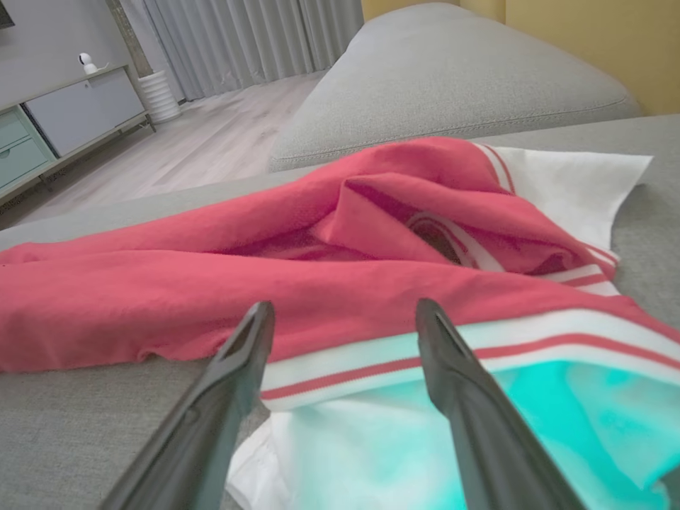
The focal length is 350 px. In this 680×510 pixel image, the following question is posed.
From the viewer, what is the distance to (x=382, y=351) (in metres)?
0.125

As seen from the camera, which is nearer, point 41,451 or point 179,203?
point 41,451

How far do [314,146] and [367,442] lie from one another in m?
0.483

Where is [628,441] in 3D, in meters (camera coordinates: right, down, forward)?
(0.073, 0.047, 0.082)

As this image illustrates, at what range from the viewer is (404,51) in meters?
0.863

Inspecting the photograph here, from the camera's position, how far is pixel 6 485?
137mm

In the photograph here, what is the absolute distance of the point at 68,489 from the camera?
0.424 ft

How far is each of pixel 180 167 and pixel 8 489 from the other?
191.2 cm

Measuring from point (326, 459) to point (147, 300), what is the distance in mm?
100

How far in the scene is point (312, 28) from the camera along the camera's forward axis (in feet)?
10.526

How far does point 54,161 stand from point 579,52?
2454 mm

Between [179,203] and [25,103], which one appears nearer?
[179,203]

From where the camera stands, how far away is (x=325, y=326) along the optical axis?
0.441 ft

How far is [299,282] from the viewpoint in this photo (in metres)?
0.137

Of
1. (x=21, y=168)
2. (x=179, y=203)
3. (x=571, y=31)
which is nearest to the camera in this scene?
(x=179, y=203)

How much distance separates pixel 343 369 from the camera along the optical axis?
0.125 meters

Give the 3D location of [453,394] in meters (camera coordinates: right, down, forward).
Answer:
(0.025, 0.030, 0.074)

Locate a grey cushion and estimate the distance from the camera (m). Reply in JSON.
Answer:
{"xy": [452, 85], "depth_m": 0.547}
